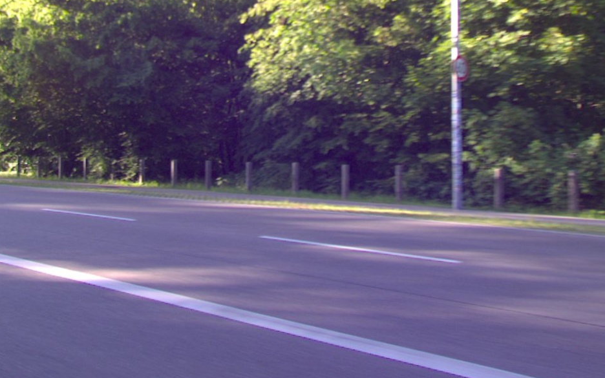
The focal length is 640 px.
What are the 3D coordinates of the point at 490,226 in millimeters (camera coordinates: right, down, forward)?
(2899, 548, 10333)

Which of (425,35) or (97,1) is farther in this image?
(97,1)

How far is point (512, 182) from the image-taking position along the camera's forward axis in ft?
51.5

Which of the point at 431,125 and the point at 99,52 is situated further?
the point at 99,52

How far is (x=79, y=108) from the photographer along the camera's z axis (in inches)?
888

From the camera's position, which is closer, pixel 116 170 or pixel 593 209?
pixel 593 209

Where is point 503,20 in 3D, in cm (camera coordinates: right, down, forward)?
(511, -419, 1652)

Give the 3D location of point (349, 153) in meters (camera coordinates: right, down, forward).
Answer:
(1.31, -0.98, 18.40)

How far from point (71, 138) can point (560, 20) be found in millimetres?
20028

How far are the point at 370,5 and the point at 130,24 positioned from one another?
25.8 ft

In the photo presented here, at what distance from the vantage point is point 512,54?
582 inches

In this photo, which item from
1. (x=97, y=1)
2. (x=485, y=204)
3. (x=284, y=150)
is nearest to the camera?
(x=485, y=204)

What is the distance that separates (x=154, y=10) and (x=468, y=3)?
1106 cm

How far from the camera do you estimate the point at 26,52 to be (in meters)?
20.0

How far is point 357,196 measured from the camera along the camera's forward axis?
17.3m

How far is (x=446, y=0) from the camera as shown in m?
17.7

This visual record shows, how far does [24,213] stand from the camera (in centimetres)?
1213

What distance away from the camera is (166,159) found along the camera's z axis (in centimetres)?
2356

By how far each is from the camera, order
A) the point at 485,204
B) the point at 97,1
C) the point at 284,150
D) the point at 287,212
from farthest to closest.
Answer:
the point at 97,1, the point at 284,150, the point at 485,204, the point at 287,212

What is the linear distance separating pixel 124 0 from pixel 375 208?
13.3 meters

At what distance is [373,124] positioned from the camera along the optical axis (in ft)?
57.3

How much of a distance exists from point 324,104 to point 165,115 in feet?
18.7

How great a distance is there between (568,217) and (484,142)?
4161 mm
